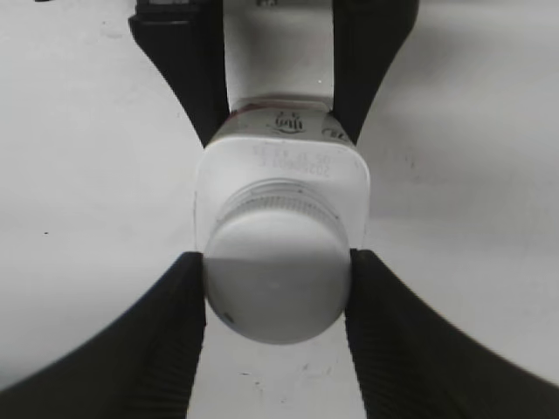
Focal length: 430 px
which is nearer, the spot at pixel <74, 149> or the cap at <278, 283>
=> cap at <278, 283>
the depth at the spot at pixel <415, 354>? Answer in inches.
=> 2.8
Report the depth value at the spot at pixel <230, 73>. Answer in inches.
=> 8.4
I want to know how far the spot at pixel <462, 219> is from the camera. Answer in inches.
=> 9.4
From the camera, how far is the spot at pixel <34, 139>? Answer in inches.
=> 8.7
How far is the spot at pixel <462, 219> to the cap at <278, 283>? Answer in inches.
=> 6.4
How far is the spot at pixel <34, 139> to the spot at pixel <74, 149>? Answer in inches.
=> 0.8
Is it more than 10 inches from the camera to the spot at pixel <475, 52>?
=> no
